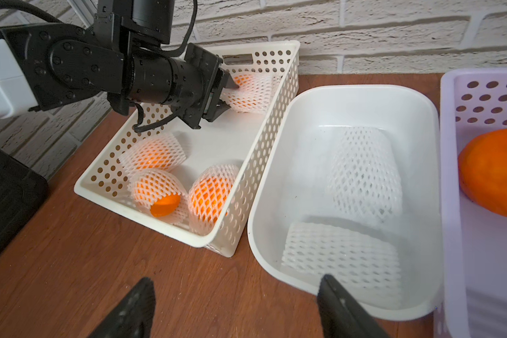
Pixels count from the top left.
> I need to point straight at the purple basket at (503, 319). How much left/right, how much up/down, in mm? A rough figure will do.
right 216, down 103
> How far ahead of the fingertips, along the approach axis, is the purple basket at (503, 319), in mm? A rough figure will do.
51
> From the wrist camera view, how far is the white basket at (233, 140) from the fingertips, in mm? A rough figure will do.
313
